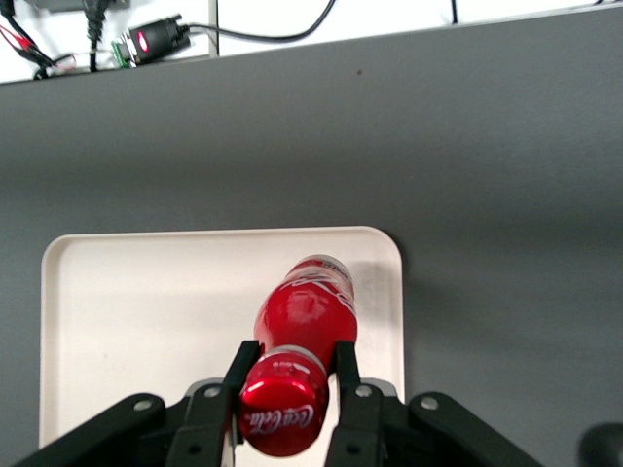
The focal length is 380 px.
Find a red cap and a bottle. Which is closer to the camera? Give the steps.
Red cap: pixel (284, 396), depth: about 11.4 cm
Bottle: pixel (306, 315), depth: about 15.7 cm
Compare the depths: 11.4 < 15.7
Closer to the camera: red cap
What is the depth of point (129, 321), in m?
0.380
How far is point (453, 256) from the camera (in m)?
0.325
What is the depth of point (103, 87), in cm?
39.6
